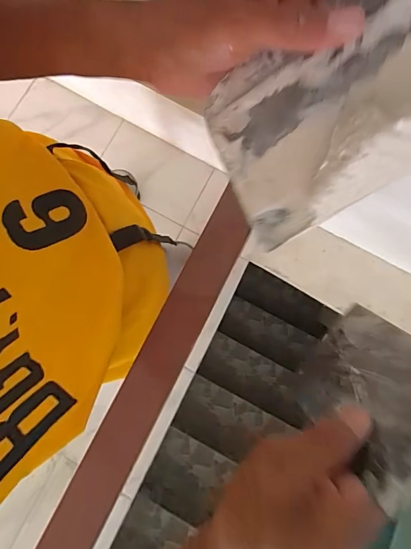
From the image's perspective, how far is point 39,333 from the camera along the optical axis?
13.44 inches

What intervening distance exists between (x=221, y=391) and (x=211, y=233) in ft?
8.029

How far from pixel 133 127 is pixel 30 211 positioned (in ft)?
3.387

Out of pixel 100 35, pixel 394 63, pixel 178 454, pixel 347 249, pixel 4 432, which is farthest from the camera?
pixel 178 454

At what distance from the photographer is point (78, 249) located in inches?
15.21

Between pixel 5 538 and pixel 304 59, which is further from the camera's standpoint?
pixel 5 538

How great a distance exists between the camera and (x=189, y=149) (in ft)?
3.901

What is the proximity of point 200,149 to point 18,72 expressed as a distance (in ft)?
2.953

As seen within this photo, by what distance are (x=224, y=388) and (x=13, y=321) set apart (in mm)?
2550

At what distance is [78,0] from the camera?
20.2 cm

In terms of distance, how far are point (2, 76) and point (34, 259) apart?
0.155 metres

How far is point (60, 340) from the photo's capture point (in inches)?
14.06

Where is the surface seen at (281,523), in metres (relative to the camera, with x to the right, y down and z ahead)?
(0.042, 0.123, 0.248)

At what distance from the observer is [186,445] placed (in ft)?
8.474

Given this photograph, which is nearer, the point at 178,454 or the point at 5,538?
the point at 5,538

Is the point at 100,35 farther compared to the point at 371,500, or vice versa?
the point at 371,500

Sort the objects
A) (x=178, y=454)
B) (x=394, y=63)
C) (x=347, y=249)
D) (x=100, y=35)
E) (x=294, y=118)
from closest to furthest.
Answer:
1. (x=394, y=63)
2. (x=294, y=118)
3. (x=100, y=35)
4. (x=347, y=249)
5. (x=178, y=454)

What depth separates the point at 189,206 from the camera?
1.315m

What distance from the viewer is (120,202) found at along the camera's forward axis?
47.8 cm

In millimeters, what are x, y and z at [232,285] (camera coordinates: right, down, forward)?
(94, 10, 1356)

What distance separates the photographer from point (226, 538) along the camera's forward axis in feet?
0.852

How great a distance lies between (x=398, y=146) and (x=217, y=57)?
0.308ft

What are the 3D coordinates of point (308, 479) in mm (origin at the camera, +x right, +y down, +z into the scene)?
(60, 107, 255)
